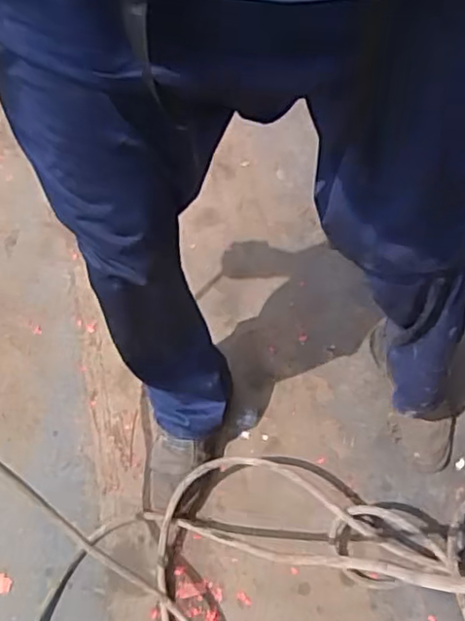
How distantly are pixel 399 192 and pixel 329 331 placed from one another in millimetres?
591

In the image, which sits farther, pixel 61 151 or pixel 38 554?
pixel 38 554

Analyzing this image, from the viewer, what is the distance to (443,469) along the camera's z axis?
1071 millimetres

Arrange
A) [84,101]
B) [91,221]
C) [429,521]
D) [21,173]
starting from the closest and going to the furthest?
[84,101]
[91,221]
[429,521]
[21,173]

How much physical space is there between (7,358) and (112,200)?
71.1 cm

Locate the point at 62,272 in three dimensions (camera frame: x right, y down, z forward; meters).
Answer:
(-0.351, -0.072, 1.368)

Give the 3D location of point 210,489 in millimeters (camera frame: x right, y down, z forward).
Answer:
(-38, 311, 1087)

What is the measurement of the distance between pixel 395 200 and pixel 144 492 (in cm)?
67.0

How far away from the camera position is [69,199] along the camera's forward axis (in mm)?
669

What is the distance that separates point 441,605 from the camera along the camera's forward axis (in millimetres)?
968

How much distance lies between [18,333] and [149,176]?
0.733m

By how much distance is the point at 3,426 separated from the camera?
3.966 feet

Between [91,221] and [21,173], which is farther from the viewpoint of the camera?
[21,173]

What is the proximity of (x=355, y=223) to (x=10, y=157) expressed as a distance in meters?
1.079

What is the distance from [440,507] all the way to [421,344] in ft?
0.981

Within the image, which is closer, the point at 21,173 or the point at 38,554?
the point at 38,554

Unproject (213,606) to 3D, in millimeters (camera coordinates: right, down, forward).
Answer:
(-31, 484, 990)

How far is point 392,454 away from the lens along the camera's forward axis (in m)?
1.105

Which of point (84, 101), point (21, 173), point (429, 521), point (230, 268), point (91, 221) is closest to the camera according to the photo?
point (84, 101)

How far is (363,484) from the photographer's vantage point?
3.526ft

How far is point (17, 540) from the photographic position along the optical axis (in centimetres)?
108.7

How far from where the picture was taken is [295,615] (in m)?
0.977

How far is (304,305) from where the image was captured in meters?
1.291
